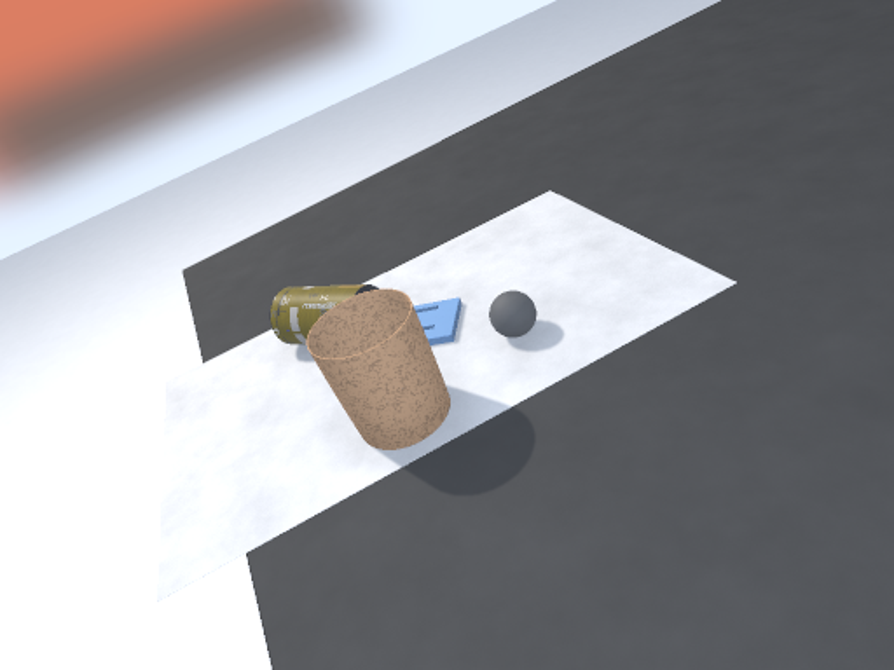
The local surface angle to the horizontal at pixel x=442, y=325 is 1°.
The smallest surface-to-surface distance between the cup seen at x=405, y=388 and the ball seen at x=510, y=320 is 7.0 centimetres.
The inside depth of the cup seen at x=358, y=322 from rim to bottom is 10.1 centimetres.
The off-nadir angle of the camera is 56°.
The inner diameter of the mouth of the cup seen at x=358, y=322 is 8.9 centimetres.
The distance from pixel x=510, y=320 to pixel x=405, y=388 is 13.0 centimetres.
